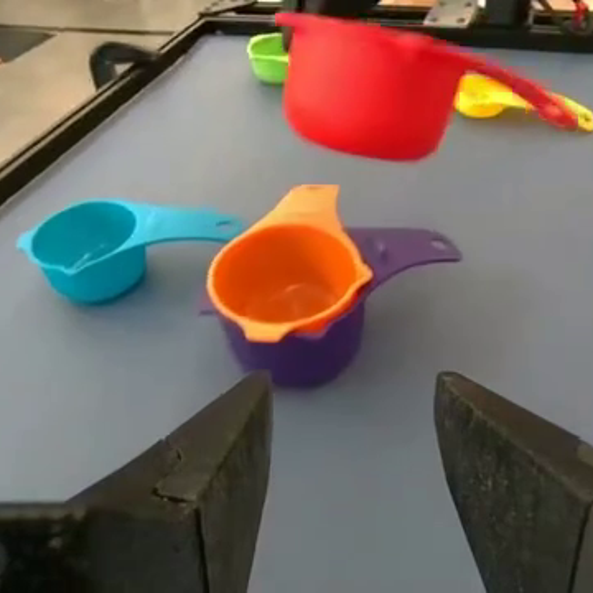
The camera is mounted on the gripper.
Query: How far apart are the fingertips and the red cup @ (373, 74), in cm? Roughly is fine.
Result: roughly 15 cm
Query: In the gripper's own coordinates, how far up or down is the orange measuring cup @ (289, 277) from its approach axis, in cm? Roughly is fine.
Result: down: 4 cm
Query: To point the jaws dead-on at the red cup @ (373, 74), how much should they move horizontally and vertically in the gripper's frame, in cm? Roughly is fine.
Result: right: 2 cm / up: 7 cm
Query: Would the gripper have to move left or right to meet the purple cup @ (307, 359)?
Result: left
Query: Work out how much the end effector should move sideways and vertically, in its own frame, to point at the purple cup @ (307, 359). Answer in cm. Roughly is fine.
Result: left: 1 cm / down: 7 cm
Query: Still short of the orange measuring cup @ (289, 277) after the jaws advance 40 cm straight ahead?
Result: no
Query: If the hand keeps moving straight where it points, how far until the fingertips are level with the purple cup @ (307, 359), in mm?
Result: roughly 151 mm
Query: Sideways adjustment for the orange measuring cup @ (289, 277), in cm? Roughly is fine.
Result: left: 2 cm
